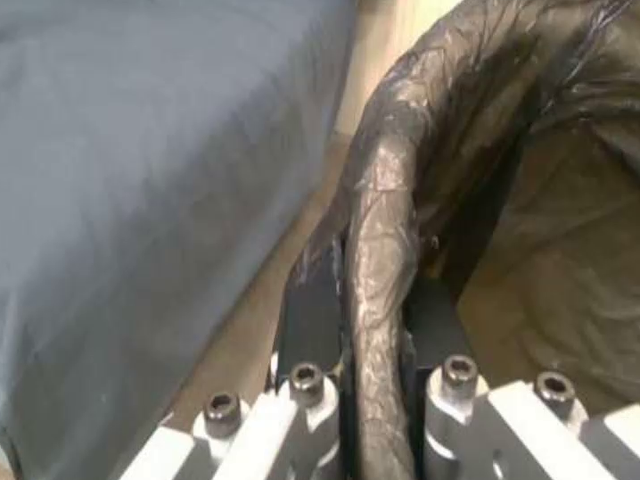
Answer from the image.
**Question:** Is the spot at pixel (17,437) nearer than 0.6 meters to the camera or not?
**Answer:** yes

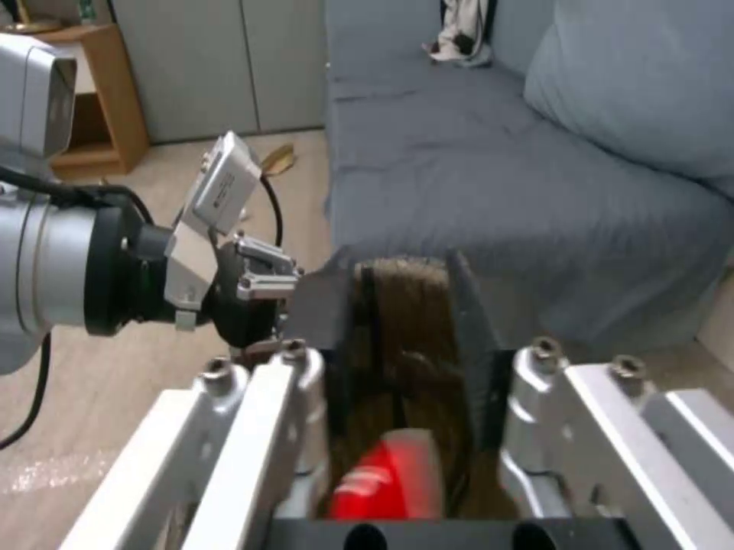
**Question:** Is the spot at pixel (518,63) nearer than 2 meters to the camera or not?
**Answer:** yes

